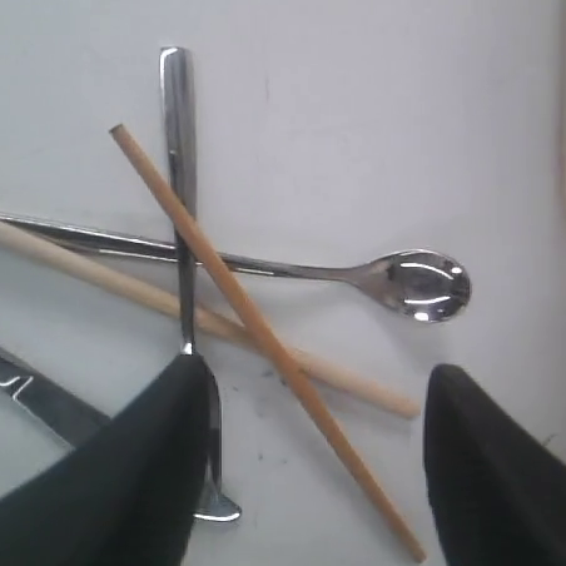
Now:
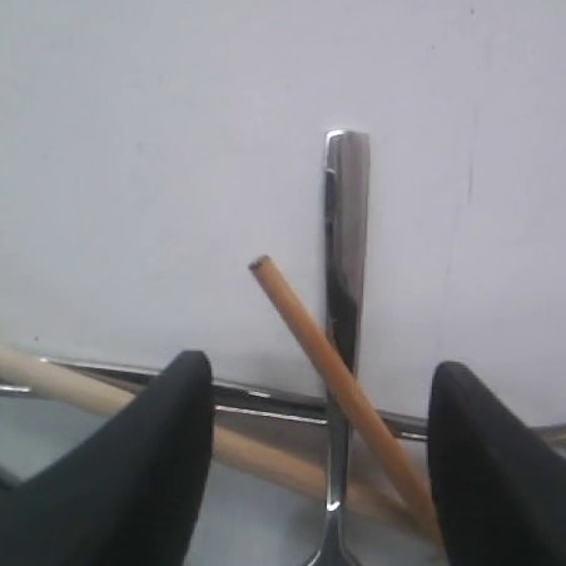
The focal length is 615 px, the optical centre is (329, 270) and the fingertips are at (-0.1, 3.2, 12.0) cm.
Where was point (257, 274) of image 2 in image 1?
[115, 136]
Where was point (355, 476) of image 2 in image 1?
[201, 301]
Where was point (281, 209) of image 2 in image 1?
[130, 103]
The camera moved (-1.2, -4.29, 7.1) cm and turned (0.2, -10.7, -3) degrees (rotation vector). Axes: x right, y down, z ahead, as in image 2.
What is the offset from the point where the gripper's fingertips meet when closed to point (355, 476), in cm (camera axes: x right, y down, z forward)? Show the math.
In image 1: (201, 301)
Lens distortion: small
Corrected for the turn = (201, 301) rotated by (-0.2, 10.7, 3) degrees = (316, 299)
Shift in y = 299 − 476 = -177 px
Pixels from centre = 299 − 270 = 29 px
Depth = (focal length × move down − pixels from centre × move ahead) / shift = (615 × (-4.29) − 29 × 7.1) / (-177) = (-2638.35 − 205.9) / (-177) = -2844.25 / (-177) = 16.1 cm
Right of the camera = (x − centre x) × depth / focal length = (355 − 329) × 16.1 / 615 = 0.7 cm
Down from the camera = (y − centre y) × depth / focal length = (476 − 270) × 16.1 / 615 = 5.4 cm
Offset = (right, down, depth) − fingertips = (0.7, 5.4, 16.1) − (-0.1, 3.2, 12.0) = (0.8, 2.2, 4.1) cm
Would closing now pinch that exact spot? no
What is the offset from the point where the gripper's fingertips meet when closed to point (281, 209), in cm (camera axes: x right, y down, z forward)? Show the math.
In image 1: (130, 103)
Lens distortion: small
Corrected for the turn = (130, 103) rotated by (-0.2, 10.7, 3) degrees = (259, 105)
Shift in y = 105 − 209 = -104 px
Pixels from centre = 105 − 270 = -165 px
Depth = (focal length × move down − pixels from centre × move ahead) / shift = (615 × (-4.29) − (-165) × 7.1) / (-104) = (-2638.35 − (-1171.5)) / (-104) = -1466.85 / (-104) = 14.1 cm
Right of the camera = (x − centre x) × depth / focal length = (281 − 329) × 14.1 / 615 = -1.1 cm
Down from the camera = (y − centre y) × depth / focal length = (209 − 270) × 14.1 / 615 = -1.4 cm
Offset = (right, down, depth) − fingertips = (-1.1, -1.4, 14.1) − (-0.1, 3.2, 12.0) = (-1.0, -4.6, 2.1) cm
Would closing now pinch that exact spot? no
